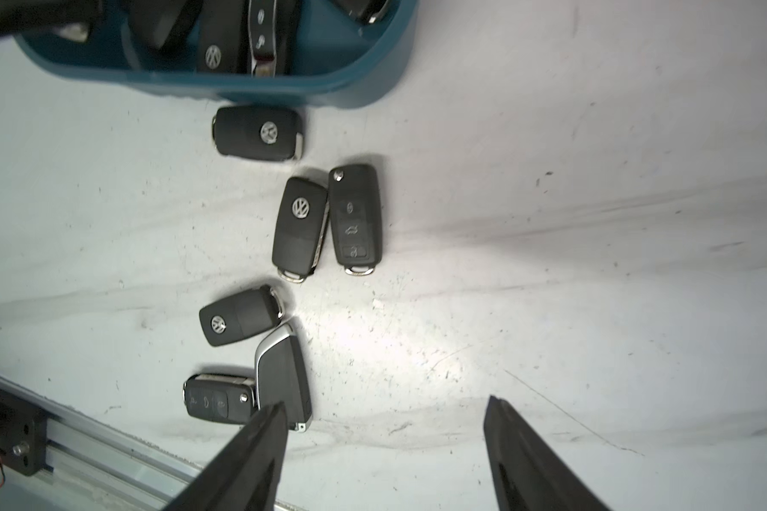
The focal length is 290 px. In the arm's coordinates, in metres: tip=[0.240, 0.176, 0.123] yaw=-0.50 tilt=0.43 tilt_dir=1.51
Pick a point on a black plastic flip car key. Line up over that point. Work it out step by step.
Black plastic flip car key: at (245, 313)
Where the gripper would land: (418, 319)
Error right in the picture ≈ -0.128 m
Error up in the picture ≈ -0.001 m
Picture right, in the arm's axes = (cos(yaw), sin(yaw)) = (cos(-0.50), sin(-0.50)) = (0.878, -0.479)
Picture up, in the arm's axes = (-sin(yaw), cos(yaw)) = (0.479, 0.878)
Move = error right · picture right + error up · picture up = -0.128 · (0.878, -0.479) + (-0.001) · (0.479, 0.878) = (-0.113, 0.060) m
New position = tip + move = (0.240, 0.176) + (-0.113, 0.060) = (0.127, 0.236) m
Length of the move = √((-0.113)² + 0.060²) = 0.128 m
Lined up already (within 0.02 m)? 0.128 ≥ 0.02, so no
